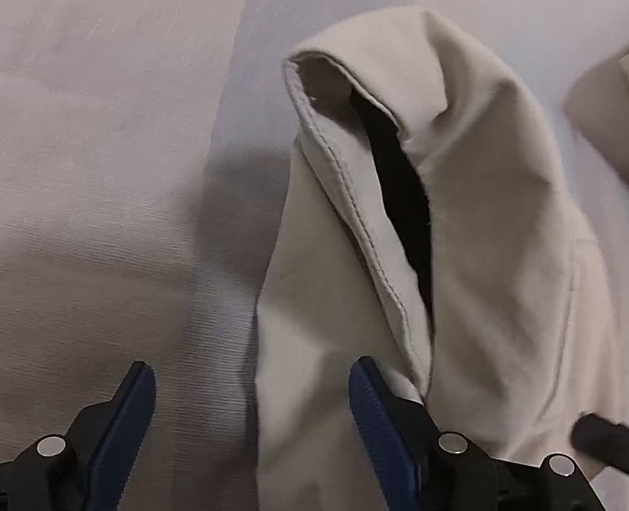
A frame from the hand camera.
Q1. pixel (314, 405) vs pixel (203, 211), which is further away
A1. pixel (203, 211)

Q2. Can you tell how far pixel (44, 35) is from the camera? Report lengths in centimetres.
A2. about 14.4 centimeters

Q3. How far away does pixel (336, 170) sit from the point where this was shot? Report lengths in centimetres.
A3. about 9.3 centimeters

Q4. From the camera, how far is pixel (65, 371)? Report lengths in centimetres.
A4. about 11.2 centimeters

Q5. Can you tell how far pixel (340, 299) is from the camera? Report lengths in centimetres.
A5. about 11.4 centimeters

